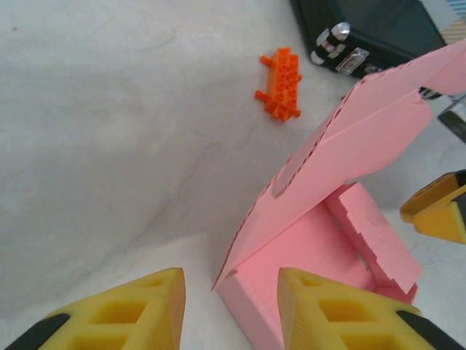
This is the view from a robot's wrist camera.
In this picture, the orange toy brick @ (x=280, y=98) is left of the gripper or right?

Right.

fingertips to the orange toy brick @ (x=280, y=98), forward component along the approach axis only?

25.0 cm.

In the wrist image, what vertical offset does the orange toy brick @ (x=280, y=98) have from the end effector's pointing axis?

Up by 1.2 cm.

